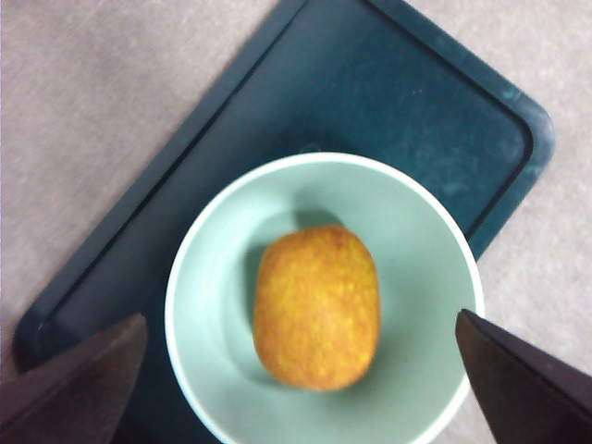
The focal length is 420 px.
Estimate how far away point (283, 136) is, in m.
0.226
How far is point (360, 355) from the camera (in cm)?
17.4
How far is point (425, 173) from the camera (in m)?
0.224
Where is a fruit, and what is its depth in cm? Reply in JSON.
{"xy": [317, 309], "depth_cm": 17.1}
